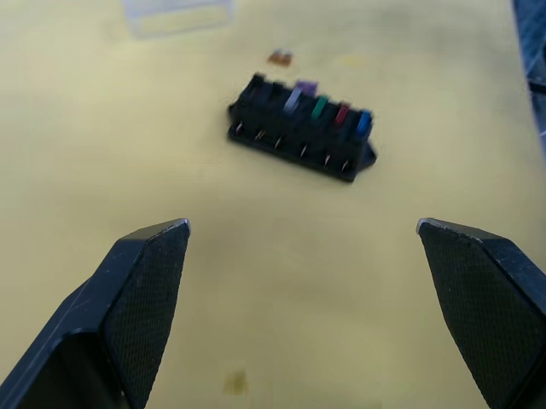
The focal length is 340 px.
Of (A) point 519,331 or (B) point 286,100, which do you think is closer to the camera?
(A) point 519,331

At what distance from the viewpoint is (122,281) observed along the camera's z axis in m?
0.062

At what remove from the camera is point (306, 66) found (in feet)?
0.969

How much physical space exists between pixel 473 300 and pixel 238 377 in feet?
0.324

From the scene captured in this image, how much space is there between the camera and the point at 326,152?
0.223m

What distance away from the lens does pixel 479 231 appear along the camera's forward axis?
0.264 feet

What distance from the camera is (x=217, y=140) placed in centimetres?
24.4

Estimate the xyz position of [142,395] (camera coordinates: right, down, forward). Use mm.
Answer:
(-26, 37, 65)

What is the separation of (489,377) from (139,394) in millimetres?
70

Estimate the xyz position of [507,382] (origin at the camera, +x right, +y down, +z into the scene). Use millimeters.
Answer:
(44, 34, 64)

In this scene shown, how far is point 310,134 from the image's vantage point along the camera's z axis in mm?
217

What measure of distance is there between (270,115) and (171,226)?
14.8cm

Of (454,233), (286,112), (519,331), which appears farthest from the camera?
(286,112)

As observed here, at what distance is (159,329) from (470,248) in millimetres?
71

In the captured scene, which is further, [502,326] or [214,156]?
[214,156]

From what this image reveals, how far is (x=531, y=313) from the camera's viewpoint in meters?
0.058

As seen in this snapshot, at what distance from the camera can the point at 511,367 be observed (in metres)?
0.062

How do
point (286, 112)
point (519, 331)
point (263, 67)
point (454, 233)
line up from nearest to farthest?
point (519, 331) < point (454, 233) < point (286, 112) < point (263, 67)

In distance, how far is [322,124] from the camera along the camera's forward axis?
0.217m

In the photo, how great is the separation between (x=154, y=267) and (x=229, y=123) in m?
0.195

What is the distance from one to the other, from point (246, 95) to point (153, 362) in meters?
0.189

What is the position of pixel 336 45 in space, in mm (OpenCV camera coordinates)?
(59, -150, 318)

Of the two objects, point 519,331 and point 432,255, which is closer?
point 519,331
